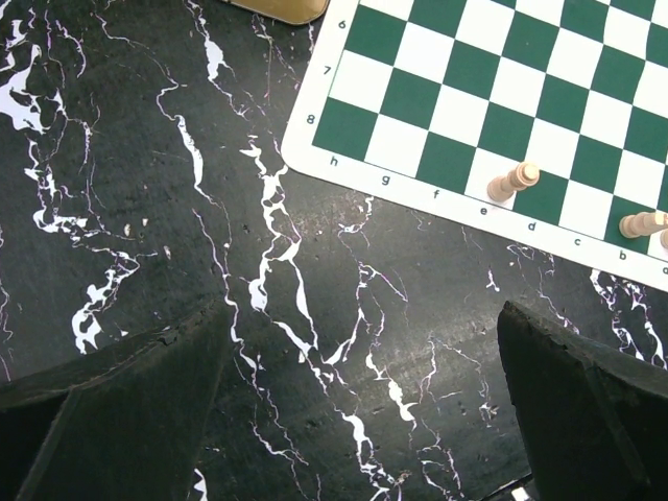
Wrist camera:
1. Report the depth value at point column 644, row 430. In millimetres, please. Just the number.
67
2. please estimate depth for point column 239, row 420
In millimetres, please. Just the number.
289
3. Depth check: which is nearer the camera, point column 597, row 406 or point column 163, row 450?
point column 597, row 406
